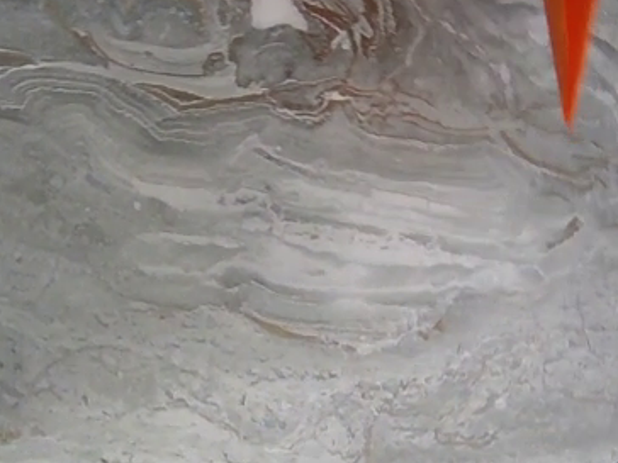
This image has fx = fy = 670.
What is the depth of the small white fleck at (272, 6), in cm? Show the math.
Actual span ≈ 1.7 cm
Edge pixels: (250, 6), (296, 7)
Span in pixels = sqrt((296 - 250)^2 + (7 - 6)^2) = 46 px
Distance = focal length * actual span / span in pixels = 670 * 1.7 / 46 = 24.8 cm
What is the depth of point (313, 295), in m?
0.223
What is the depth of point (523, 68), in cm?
28.4
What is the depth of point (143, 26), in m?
0.215
